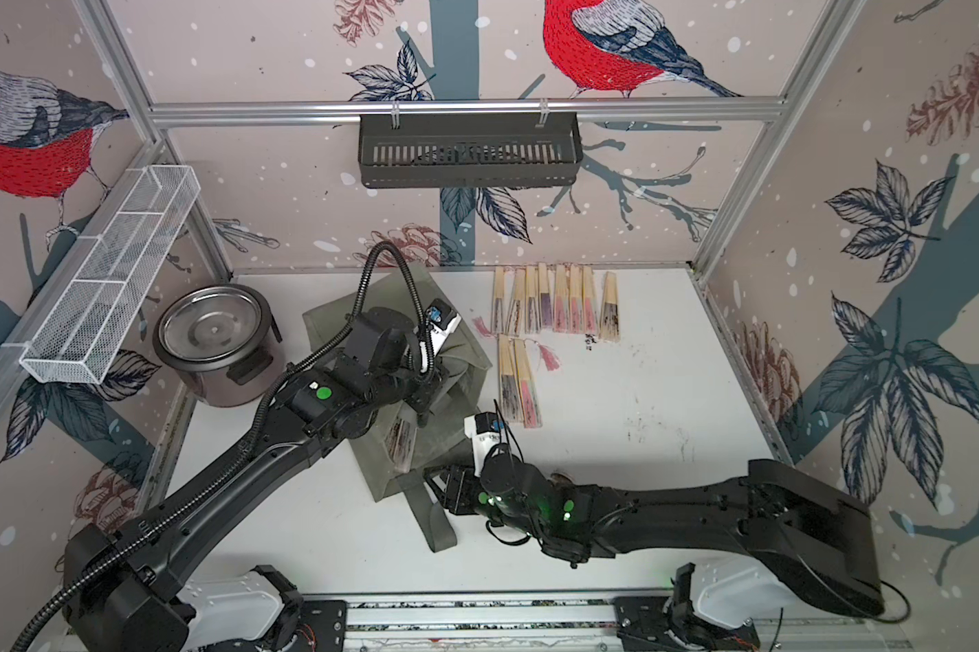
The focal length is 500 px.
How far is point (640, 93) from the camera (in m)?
0.948
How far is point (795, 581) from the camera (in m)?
0.437
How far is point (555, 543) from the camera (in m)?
0.611
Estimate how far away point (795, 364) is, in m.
0.949
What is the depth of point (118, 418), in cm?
88.6
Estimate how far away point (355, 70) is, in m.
0.919
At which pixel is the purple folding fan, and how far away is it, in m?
(544, 286), 1.188 m
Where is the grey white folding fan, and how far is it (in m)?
(610, 306), 1.148 m
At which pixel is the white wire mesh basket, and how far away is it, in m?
(78, 337), 0.715 m
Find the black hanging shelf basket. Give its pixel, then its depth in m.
(394, 150), 0.956 m
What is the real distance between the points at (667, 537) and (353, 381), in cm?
37.2
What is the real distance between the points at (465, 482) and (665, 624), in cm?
37.8
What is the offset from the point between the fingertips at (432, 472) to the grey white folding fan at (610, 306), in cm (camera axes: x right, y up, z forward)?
40.6, 26.8, 34.8
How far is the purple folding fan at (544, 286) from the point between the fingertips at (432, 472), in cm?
56.5
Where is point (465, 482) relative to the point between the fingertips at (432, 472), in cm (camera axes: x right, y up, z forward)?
4.6, 1.7, -9.8
